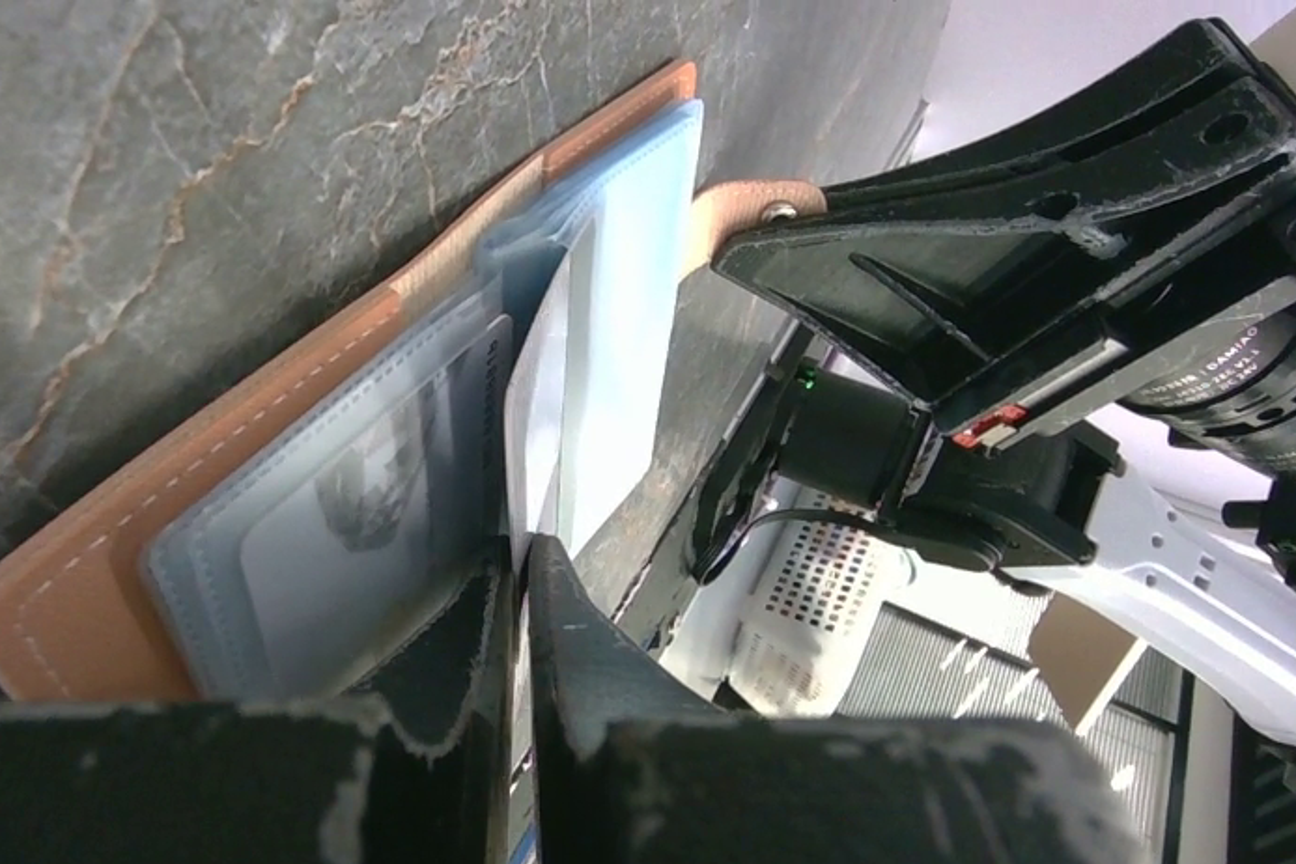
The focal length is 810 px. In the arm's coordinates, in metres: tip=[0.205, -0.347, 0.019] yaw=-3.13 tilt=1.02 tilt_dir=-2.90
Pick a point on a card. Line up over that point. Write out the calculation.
Card: pixel (542, 420)
Going straight down, the gripper lands at: (454, 522)
Gap right in the image: about 0.013 m
Gap up in the image: about 0.021 m
Image right, in the arm's axes = (cos(yaw), sin(yaw)) = (cos(-3.13), sin(-3.13)) = (-1.000, -0.012)
Image up, in the arm's axes = (-sin(yaw), cos(yaw)) = (0.012, -1.000)
Move = gap right * image right + gap up * image up = 0.013 * (-1.000, -0.012) + 0.021 * (0.012, -1.000) = (-0.013, -0.021) m
Target = tip + move = (0.205, -0.347) + (-0.013, -0.021) = (0.192, -0.368) m
Distance to move = sqrt((-0.013)^2 + (-0.021)^2) = 0.025 m
Lined up already (within 0.02 m)? 0.025 >= 0.02, so no
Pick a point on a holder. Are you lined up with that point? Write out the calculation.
Holder: pixel (81, 570)
Going straight down, the gripper lands at: (454, 522)
Gap right in the image: about -0.065 m
Gap up in the image: about 0.054 m (as if seen from straight overhead; perspective puts the point's pixel below the landing spot)
Image right, in the arm's axes = (cos(yaw), sin(yaw)) = (cos(-3.13), sin(-3.13)) = (-1.000, -0.012)
Image up, in the arm's axes = (-sin(yaw), cos(yaw)) = (0.012, -1.000)
Move = gap right * image right + gap up * image up = -0.065 * (-1.000, -0.012) + 0.054 * (0.012, -1.000) = (0.066, -0.053) m
Target = tip + move = (0.205, -0.347) + (0.066, -0.053) = (0.271, -0.400) m
Distance to move = sqrt(0.066^2 + (-0.053)^2) = 0.085 m
Lined up (within 0.02 m)? 0.085 >= 0.02, so no
